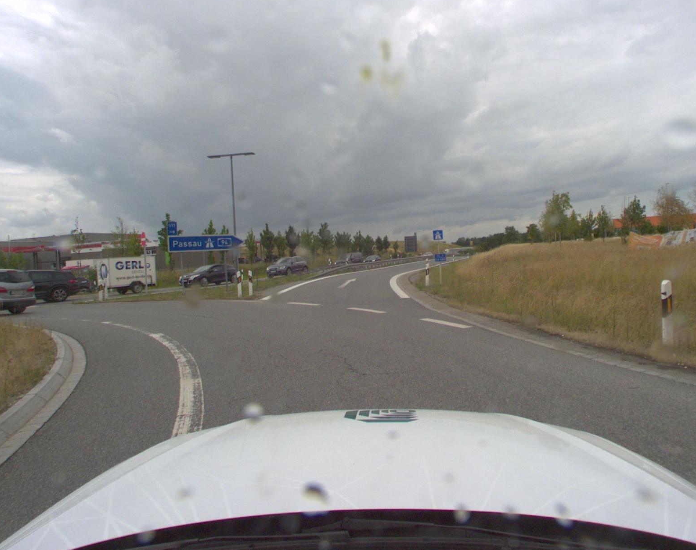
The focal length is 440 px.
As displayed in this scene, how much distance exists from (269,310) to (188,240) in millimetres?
10310

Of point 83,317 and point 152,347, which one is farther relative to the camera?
point 83,317

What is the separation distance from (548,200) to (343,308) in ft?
146

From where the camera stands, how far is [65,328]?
10.9m

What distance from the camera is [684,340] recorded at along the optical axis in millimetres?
5778

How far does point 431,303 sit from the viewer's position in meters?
12.4

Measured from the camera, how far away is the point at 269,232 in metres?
60.6

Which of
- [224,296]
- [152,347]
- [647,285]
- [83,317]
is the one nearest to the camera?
[152,347]

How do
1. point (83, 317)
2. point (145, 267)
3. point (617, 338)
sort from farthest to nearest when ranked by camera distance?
point (145, 267) > point (83, 317) > point (617, 338)

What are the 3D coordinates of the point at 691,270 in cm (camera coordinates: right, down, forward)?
(797, -12, 967)

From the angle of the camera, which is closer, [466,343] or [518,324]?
[466,343]

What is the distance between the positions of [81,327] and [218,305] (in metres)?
4.39

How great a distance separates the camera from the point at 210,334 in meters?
8.85

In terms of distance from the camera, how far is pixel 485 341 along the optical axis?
275 inches

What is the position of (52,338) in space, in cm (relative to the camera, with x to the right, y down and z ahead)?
(-551, 114, 866)

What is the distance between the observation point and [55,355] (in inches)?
275

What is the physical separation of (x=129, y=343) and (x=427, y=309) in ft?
21.8

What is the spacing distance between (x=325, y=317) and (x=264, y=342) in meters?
2.91

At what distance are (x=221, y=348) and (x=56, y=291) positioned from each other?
1936cm

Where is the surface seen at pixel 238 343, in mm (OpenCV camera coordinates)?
(-1867, 1156, 7785)

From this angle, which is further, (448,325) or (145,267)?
(145,267)

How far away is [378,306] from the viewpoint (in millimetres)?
11942

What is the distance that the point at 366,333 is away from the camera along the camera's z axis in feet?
26.7
